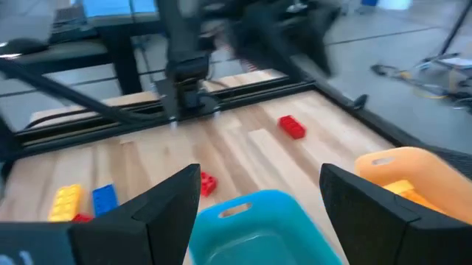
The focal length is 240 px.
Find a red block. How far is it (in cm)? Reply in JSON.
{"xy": [289, 124], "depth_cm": 53.5}
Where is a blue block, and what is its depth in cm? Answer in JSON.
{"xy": [104, 194], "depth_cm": 37.5}
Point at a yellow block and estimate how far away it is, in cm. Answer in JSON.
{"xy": [64, 210], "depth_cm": 34.8}
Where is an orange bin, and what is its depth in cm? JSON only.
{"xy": [405, 169], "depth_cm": 40.1}
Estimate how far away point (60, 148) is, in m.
0.481
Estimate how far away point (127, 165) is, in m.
0.455
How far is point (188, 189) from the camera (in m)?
0.087
